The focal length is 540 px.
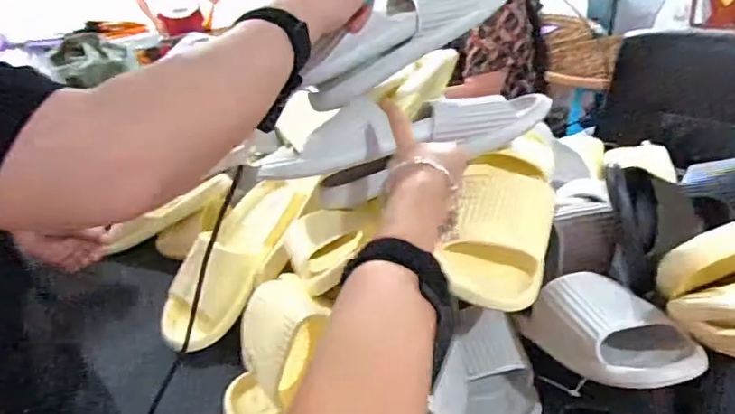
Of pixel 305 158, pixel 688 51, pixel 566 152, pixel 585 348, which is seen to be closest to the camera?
pixel 585 348

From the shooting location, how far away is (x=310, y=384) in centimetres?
25.4

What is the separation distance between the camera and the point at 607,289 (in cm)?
51.2

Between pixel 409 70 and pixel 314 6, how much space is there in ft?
0.988

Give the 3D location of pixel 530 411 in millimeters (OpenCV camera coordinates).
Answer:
(154, 193, 514)

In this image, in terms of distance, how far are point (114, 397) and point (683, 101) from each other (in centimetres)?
146.9

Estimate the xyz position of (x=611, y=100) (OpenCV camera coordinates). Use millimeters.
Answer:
(708, -308, 1579)

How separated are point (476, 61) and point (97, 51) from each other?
3.712 ft

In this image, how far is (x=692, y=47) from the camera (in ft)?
4.592

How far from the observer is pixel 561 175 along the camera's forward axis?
862mm

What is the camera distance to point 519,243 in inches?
19.92

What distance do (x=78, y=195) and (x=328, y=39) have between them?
0.939 ft

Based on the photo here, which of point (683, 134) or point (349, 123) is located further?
point (683, 134)

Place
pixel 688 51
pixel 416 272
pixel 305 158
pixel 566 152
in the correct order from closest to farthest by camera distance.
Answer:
pixel 416 272, pixel 305 158, pixel 566 152, pixel 688 51

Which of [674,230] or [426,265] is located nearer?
[426,265]

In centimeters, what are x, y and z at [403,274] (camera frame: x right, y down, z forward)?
(2.1, 3.9, 31.9)

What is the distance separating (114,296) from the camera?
765 millimetres

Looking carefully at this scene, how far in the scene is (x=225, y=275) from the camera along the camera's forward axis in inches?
27.21

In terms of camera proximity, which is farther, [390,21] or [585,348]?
[390,21]

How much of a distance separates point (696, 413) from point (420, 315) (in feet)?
1.097

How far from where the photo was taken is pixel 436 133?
56.5 cm

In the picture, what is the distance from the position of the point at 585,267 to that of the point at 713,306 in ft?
0.700

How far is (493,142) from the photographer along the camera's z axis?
0.571 m
